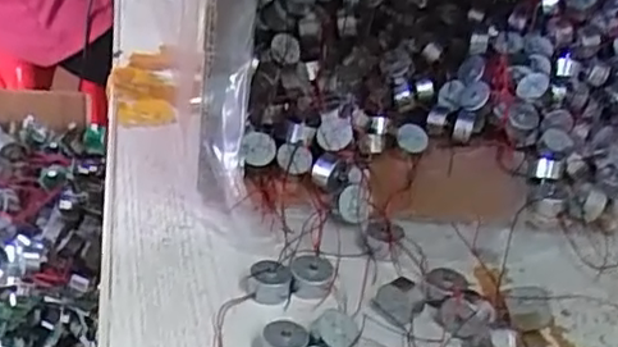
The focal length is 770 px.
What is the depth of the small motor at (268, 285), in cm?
42.1
